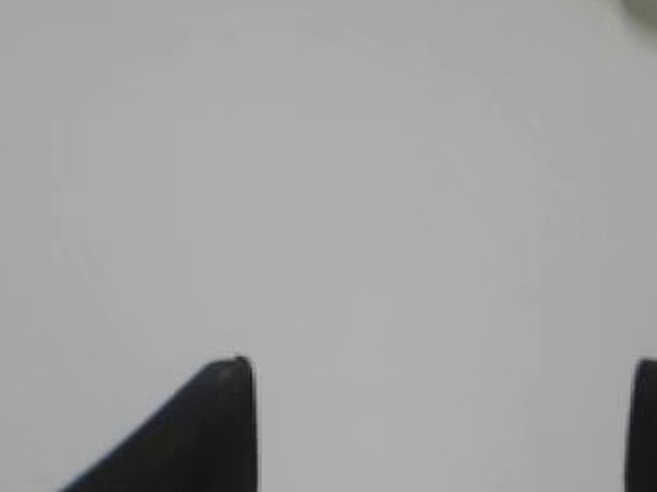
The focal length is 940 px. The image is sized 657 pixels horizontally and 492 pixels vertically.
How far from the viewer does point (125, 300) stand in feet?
1.389

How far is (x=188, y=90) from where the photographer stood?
501 mm

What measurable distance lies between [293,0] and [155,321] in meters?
0.222

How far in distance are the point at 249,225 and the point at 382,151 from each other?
0.256 feet

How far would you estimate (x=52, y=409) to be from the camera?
0.394 m

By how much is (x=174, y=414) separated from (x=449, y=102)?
0.403 metres

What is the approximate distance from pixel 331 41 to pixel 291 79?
3.7 centimetres

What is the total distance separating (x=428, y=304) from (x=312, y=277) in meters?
0.054

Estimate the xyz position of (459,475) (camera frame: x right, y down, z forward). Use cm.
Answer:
(5.1, 8.8, 36.7)

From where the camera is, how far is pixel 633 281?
1.361 ft

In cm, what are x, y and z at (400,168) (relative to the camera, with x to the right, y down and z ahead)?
(3.5, -3.8, 46.1)

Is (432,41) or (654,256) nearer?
(654,256)

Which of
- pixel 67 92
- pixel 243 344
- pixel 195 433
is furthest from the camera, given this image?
pixel 67 92

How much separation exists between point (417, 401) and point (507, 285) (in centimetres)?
7.0

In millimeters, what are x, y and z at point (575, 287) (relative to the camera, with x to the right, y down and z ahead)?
(110, 19, 414)

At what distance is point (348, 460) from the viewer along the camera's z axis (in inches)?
14.70

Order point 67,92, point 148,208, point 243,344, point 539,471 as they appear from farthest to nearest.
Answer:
point 67,92, point 148,208, point 243,344, point 539,471

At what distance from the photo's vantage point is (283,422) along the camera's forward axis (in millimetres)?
385

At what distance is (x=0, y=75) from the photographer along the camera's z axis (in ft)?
1.681

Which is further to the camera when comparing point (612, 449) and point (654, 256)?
point (654, 256)

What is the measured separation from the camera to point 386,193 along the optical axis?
1.485 feet

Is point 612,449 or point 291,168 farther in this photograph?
point 291,168

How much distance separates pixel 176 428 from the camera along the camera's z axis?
10.1 centimetres
